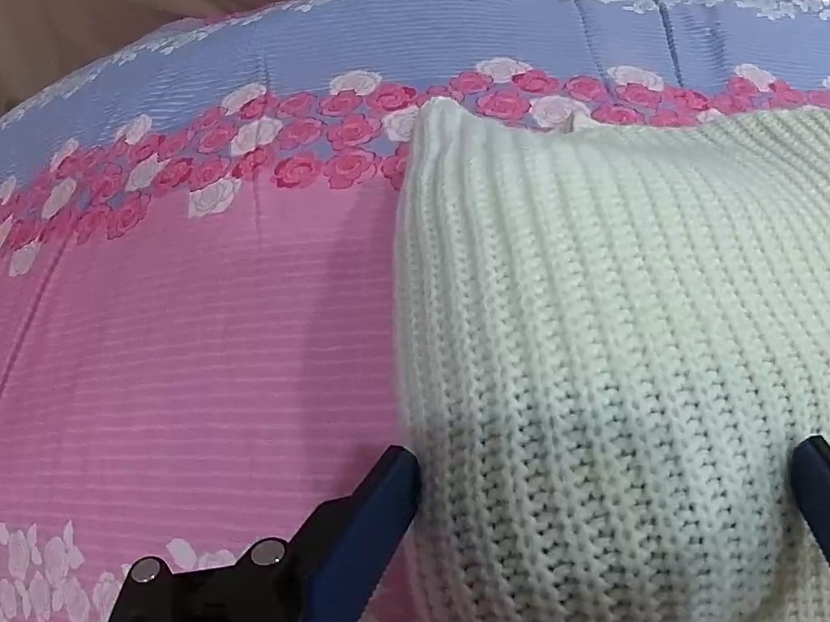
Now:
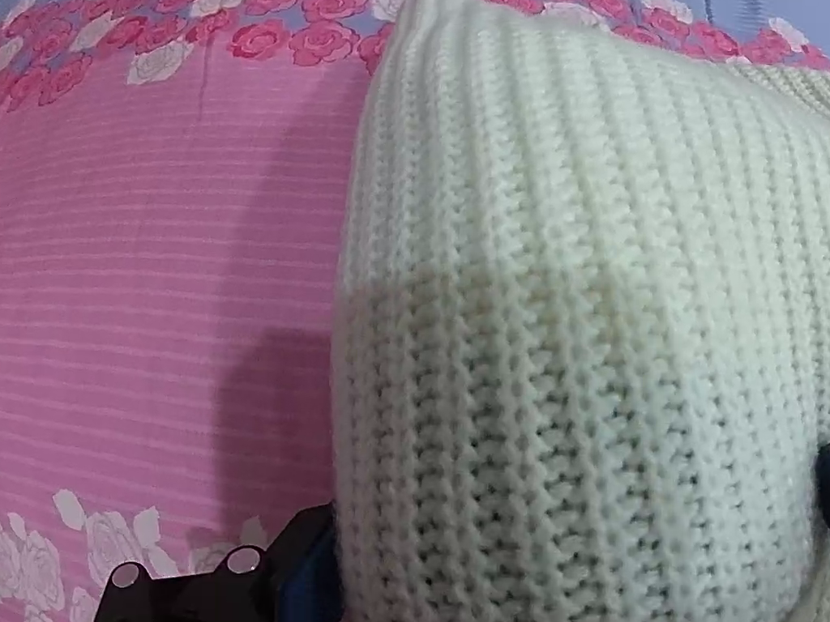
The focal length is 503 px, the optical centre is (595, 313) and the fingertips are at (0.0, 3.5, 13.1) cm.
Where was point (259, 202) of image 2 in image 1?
[322, 303]
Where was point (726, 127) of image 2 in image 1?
[666, 207]
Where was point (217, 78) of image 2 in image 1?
[268, 207]
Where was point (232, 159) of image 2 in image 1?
[294, 271]
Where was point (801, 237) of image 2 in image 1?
[748, 280]
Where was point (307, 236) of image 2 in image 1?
[365, 325]
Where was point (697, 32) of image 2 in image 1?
[669, 97]
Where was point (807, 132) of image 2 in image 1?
[743, 195]
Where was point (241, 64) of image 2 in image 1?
[286, 193]
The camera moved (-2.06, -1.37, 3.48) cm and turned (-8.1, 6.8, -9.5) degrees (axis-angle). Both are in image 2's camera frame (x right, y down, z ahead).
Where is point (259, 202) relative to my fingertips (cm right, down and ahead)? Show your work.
Same point in image 1: (322, 303)
Lens distortion: too large to triangulate
Depth by eye ~ 13.8 cm
Right of the camera ~ -11.3 cm
Down from the camera ~ -3.7 cm
Offset = (right, down, depth) - fingertips = (-11.3, -3.7, 13.8) - (0.0, 3.5, 13.1) = (-11.3, -7.2, 0.7) cm
Is that point where the fingertips would close? no
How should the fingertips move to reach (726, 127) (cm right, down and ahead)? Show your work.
Same point in image 1: (666, 207)
Lens distortion: too large to triangulate
Depth by eye ~ 11.4 cm
Right of the camera ~ 3.2 cm
Down from the camera ~ -4.6 cm
Offset = (right, down, depth) - fingertips = (3.2, -4.6, 11.4) - (0.0, 3.5, 13.1) = (3.2, -8.1, -1.7) cm
Is that point where the fingertips would close? no
